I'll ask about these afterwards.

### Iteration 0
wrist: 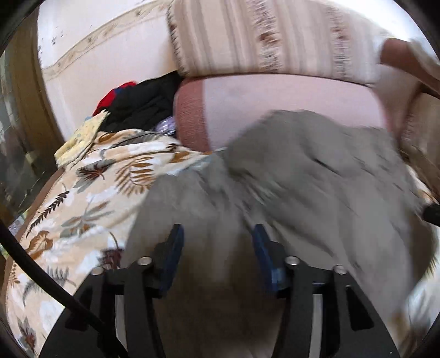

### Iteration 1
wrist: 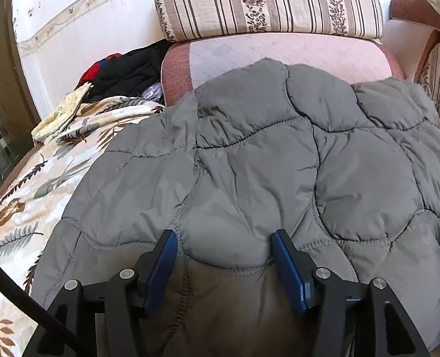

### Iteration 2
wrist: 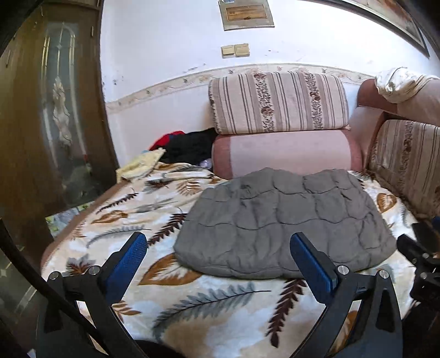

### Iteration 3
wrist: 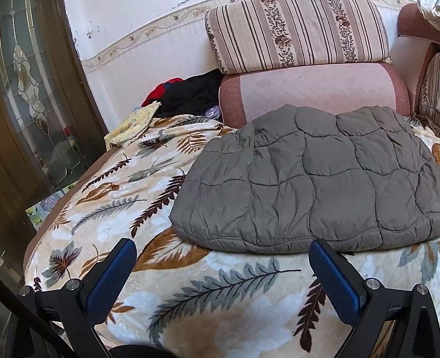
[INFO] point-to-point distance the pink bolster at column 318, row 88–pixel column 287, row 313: 27.5 in
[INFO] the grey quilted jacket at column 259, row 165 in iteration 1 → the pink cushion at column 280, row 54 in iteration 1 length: 18.4 in
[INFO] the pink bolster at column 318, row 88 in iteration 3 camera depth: 24.4 in
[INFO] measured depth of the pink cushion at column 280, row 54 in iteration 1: 17.4 in
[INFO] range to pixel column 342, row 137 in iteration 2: 27.0 in
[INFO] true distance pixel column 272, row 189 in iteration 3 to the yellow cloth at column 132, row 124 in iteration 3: 33.2 in
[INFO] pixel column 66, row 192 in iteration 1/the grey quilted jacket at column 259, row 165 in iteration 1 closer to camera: the grey quilted jacket at column 259, row 165 in iteration 1
